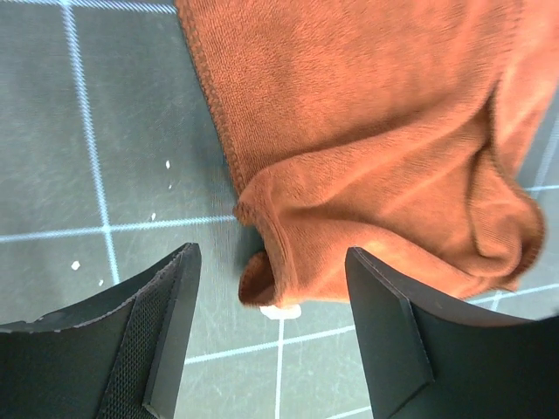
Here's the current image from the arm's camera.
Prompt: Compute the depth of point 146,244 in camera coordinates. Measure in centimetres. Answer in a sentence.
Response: Point 146,244 sits 19.8 centimetres from the camera.

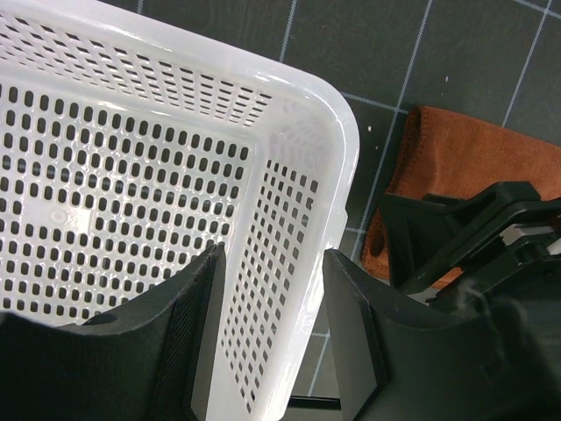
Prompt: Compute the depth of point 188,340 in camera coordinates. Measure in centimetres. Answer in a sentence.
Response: Point 188,340 sits 8.8 centimetres from the camera.

